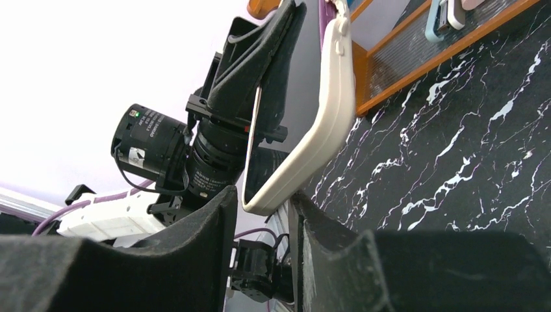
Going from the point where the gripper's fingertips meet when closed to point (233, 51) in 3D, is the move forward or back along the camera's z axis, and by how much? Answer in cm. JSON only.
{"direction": "forward", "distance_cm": 6.9}

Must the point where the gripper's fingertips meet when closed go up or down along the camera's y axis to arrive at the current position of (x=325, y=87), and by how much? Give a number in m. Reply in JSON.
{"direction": "up", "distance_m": 0.039}

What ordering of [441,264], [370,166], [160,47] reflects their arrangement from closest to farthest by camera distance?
[441,264], [370,166], [160,47]

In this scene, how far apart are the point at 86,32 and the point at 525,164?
75.2 cm

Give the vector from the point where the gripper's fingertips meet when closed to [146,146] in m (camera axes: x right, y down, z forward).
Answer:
(-0.110, -0.029, 0.106)

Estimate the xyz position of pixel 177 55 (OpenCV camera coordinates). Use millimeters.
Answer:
(-215, -226, 614)

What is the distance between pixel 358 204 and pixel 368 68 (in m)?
0.32

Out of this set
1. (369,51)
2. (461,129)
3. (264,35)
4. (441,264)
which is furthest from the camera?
(369,51)

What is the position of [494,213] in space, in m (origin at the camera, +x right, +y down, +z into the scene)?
(0.223, 0.056, 0.285)

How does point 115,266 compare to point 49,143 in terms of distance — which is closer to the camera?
point 115,266

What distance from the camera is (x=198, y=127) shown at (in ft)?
0.81

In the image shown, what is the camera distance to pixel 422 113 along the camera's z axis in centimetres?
44.0

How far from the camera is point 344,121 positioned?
0.08m

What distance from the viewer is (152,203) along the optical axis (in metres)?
0.33

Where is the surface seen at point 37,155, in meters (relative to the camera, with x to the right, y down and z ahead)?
(-0.551, -0.007, 0.642)

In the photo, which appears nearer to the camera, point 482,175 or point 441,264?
point 441,264

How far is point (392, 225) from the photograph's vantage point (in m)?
0.40

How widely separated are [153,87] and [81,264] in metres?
0.67

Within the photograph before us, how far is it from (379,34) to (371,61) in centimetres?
7.5

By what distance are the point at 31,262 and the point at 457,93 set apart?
472mm

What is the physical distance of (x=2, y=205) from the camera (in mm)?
646

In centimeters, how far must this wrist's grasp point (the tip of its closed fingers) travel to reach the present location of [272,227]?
63.4

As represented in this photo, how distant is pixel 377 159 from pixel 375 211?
0.321 feet

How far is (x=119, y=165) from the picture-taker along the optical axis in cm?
27.9

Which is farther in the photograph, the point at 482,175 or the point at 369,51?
the point at 369,51

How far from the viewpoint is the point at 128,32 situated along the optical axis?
1.916 feet

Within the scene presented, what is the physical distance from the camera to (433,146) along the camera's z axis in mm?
394
